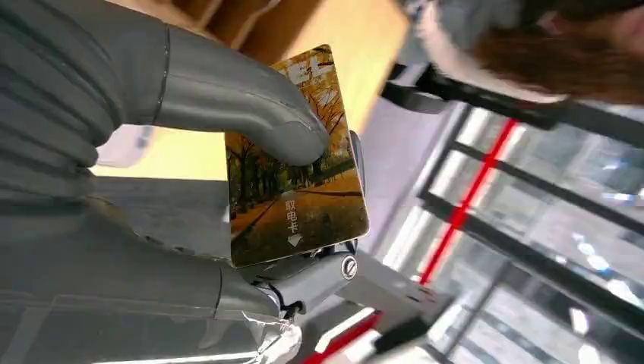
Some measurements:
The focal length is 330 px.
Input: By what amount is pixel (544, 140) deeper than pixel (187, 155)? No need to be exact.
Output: 2.4 m.
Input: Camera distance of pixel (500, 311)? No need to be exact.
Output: 3.0 m.
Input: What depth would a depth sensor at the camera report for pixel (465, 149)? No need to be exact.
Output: 3.1 m.
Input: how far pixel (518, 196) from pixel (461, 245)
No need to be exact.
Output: 0.7 m.
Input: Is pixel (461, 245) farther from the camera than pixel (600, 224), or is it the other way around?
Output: Pixel (461, 245).
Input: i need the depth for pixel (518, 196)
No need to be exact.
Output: 2.9 m.
